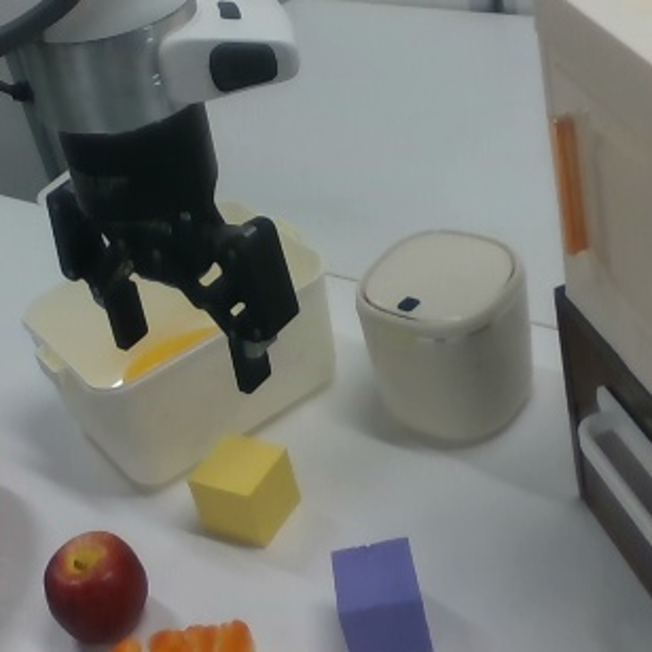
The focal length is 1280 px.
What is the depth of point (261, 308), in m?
0.64
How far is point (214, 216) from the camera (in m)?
0.65
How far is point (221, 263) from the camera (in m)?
0.68
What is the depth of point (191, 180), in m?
0.63
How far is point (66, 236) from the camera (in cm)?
71.0
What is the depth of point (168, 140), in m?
0.61
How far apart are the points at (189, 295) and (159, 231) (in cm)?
3.6
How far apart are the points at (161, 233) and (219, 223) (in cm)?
3.0
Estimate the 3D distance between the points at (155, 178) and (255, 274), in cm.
6.8
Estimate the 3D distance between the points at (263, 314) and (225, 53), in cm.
13.2
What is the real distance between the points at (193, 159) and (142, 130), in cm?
2.9
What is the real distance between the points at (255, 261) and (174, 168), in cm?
6.0
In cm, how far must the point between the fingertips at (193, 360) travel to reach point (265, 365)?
5.9
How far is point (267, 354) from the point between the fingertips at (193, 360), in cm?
6.1
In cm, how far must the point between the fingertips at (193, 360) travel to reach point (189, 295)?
7.4
